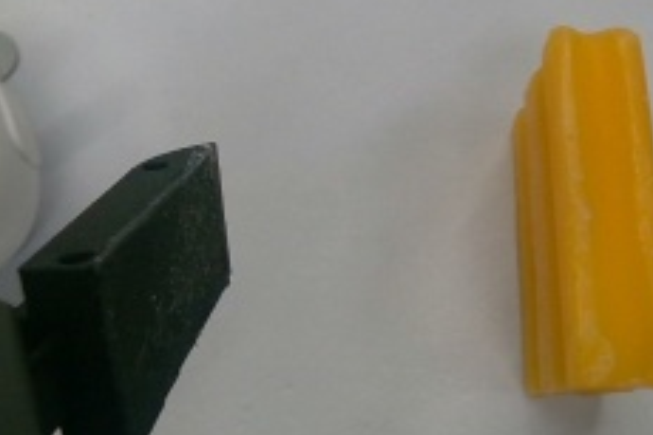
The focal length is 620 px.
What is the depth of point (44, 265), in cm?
6.9
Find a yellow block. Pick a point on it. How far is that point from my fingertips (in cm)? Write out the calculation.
Where the fingertips would meet: pixel (444, 169), depth ≈ 10.8 cm
Yellow block: pixel (594, 228), depth ≈ 16.6 cm
Forward = object depth − fingertip depth = 16.6 − 10.8 = 5.8 cm
Right of the fingertips ≈ 4.3 cm
Down from the fingertips ≈ 1.3 cm
Straight-line distance = √(forward² + right² + down²) = √(5.8² + 4.3² + 1.3²) = 7.3 cm
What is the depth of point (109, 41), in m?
0.263
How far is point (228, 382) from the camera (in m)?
0.216
